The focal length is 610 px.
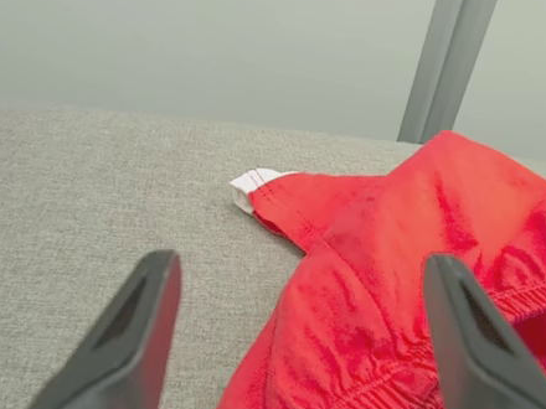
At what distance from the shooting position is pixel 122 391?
7.6 cm

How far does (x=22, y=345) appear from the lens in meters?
0.230

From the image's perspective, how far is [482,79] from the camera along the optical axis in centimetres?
76.6

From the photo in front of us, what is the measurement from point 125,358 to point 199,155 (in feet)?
1.040

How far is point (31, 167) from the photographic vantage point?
344 mm

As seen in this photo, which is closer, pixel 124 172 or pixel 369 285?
pixel 369 285

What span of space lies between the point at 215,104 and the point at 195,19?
0.340 ft

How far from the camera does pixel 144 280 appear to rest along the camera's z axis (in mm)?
95

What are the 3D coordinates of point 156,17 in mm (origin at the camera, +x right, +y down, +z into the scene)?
(-130, -211, 697)

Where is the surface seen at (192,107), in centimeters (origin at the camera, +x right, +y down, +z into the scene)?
(-9.7, -11.9, 75.2)

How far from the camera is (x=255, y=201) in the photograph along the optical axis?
1.054 ft

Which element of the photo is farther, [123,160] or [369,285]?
[123,160]

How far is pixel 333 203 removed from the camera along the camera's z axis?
12.93 inches

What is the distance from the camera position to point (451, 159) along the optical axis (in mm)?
299

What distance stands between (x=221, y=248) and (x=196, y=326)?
5.7 cm

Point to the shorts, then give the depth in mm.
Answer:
[350,371], 202 mm

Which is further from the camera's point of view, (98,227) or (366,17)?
(366,17)

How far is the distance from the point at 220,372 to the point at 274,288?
0.058 meters
